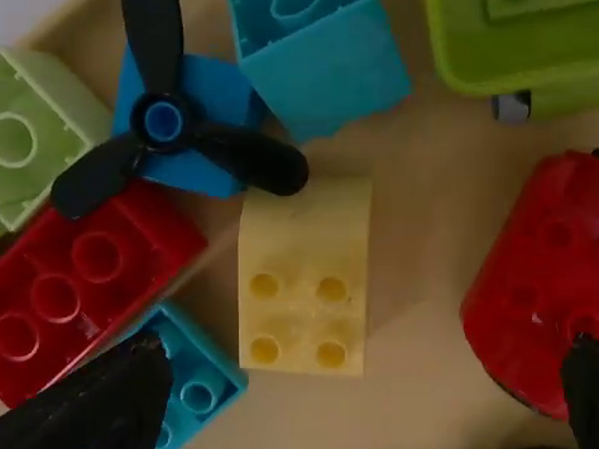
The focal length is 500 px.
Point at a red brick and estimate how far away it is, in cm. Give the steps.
Position in the image: (65, 296)
Endpoints: (21, 237), (115, 332)
Size in pixels = sqrt((115 - 21)^2 + (332 - 237)^2) = 134 px
Real size: about 3.3 cm
Depth = focal length * real size / size in pixels = 500 * 3.3 / 134 = 12.3 cm
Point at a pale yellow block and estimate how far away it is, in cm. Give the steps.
Position in the image: (303, 277)
Endpoints: (238, 272), (367, 277)
Size in pixels = sqrt((367 - 238)^2 + (277 - 272)^2) = 129 px
Real size: about 3.1 cm
Depth = focal length * real size / size in pixels = 500 * 3.1 / 129 = 12.0 cm
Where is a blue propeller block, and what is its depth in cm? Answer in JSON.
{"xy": [163, 120], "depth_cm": 11.1}
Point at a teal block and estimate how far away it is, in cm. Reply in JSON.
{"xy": [322, 43], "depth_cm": 10.4}
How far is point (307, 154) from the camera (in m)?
0.137
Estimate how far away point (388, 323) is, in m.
0.143
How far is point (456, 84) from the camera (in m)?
0.086
